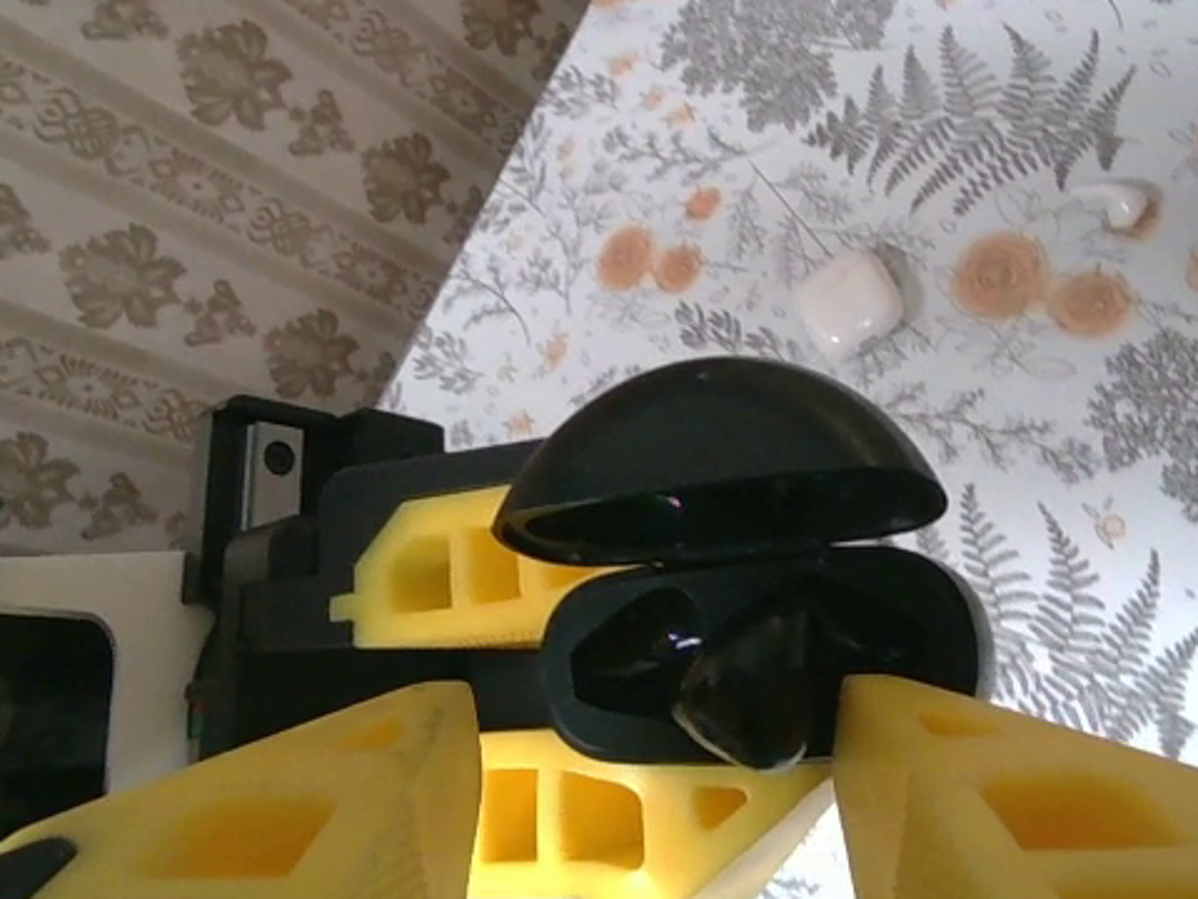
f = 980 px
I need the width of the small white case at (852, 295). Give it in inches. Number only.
1.8
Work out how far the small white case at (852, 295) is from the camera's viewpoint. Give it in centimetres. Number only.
43.9
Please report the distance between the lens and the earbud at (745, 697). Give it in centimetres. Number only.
9.1
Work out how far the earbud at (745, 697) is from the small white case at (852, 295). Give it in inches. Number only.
14.2
